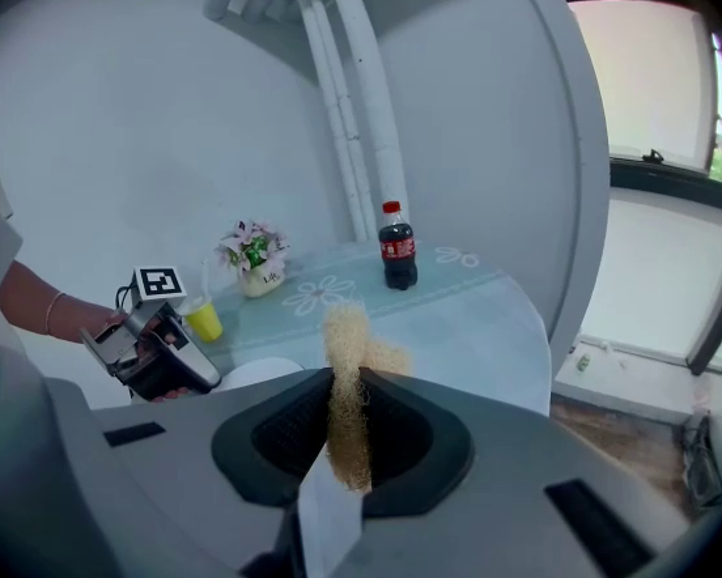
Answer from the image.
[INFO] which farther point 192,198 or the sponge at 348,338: point 192,198
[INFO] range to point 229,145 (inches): 23.0
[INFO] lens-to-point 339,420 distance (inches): 3.7
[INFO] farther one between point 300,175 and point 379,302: point 300,175
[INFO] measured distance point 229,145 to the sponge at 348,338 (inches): 36.6
